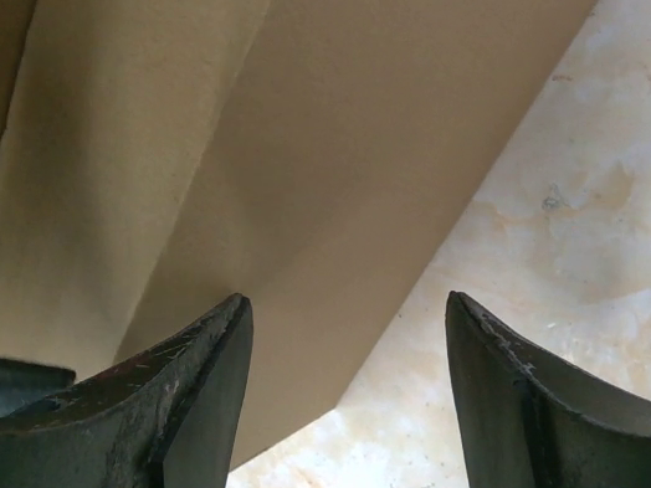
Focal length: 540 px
Between point [145, 477] and point [47, 88], the greater distance from the camera belongs to point [47, 88].
With point [157, 406] set to zero depth, point [611, 283] sits at 14 cm.
Judging by eye, point [191, 108] is 11 cm from the camera.
The camera sees point [21, 207] at a depth of 14 cm.
Seen from the camera, point [229, 219] lies at a depth of 13 cm.
